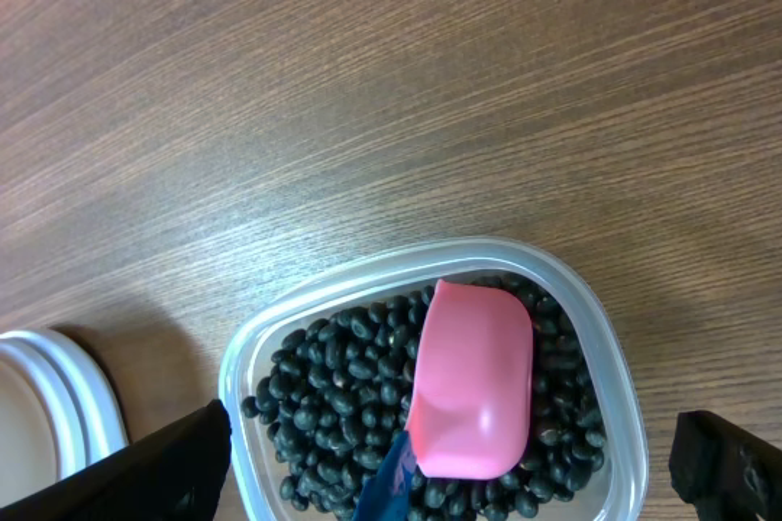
Input: Looking at the image, how far left or right of the fingertips is the bowl at x=407, y=268?
Output: left: 1.9 cm
Input: Looking at the image, how far left or right of the fingertips is the pink scoop at x=468, y=421?
Output: right: 0.3 cm
Input: How far in front of the tool tip does the pink scoop at x=468, y=421 sit along the tool axis, ignoring sideways offset?
Output: about 4.7 cm
Input: How far does the arm still need to advance before the fingertips are even with the bowl at x=407, y=268?
Output: about 8.1 cm
